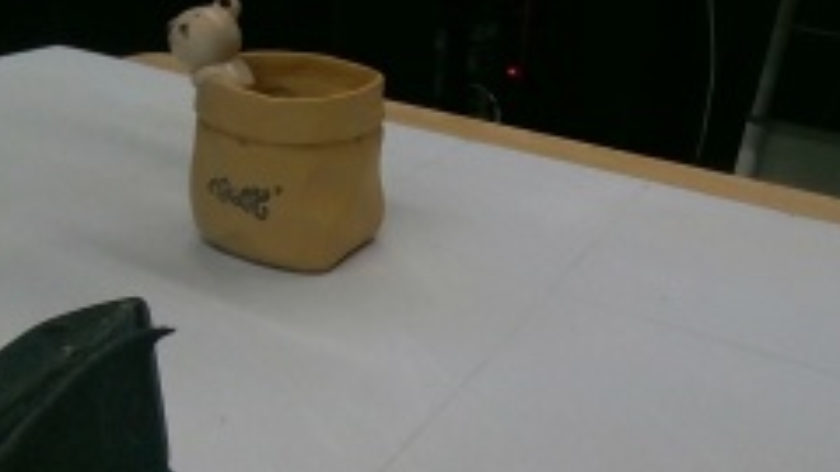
Give me the width of the small tan pouch-shaped holder @ 285,173, please. (in millimeters)
Approx. 76 mm
Depth to the small tan pouch-shaped holder @ 285,173, please. (in millimeters)
Approx. 302 mm
